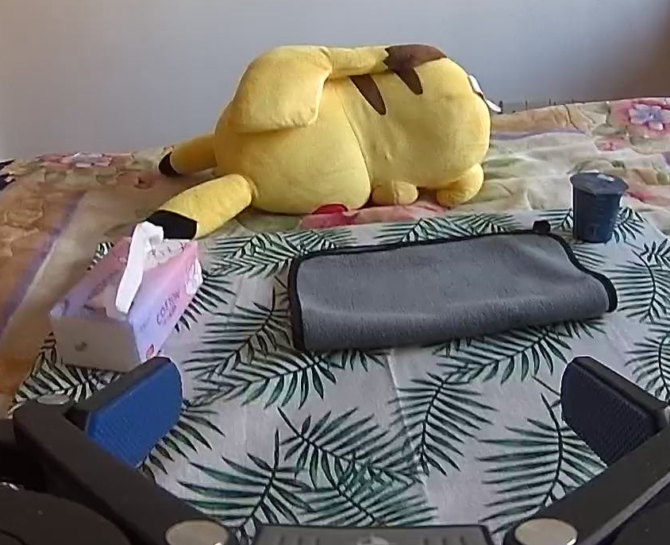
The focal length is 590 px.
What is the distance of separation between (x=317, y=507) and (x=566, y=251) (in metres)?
0.381

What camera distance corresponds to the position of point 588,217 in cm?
60.2

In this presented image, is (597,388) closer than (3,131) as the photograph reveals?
Yes

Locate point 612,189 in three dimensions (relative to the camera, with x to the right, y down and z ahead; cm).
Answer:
(30.2, -8.7, 58.9)

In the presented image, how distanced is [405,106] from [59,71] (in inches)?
53.22

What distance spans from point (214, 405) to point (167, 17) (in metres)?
1.474

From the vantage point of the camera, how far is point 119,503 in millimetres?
69

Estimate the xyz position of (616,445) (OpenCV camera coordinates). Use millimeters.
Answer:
(55, 35, 104)

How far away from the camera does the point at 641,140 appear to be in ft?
3.069

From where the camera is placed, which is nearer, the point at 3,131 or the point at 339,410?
the point at 339,410

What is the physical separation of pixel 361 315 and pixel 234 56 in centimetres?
136.3

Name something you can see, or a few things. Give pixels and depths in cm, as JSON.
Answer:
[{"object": "palm-leaf cloth", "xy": [450, 438], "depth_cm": 38.2}, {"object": "small dark blue cup", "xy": [597, 206], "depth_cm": 59.0}, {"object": "grey towel", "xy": [446, 291], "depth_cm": 53.0}, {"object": "yellow plush toy", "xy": [355, 141], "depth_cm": 74.7}, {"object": "pink tissue box", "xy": [140, 307], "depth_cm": 46.0}]

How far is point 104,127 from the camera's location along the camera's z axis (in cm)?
171.6

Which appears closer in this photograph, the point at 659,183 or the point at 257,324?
the point at 257,324

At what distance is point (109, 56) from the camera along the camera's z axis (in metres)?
1.608

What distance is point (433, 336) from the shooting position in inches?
18.78

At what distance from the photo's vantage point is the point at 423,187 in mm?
812

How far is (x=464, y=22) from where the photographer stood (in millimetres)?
1606
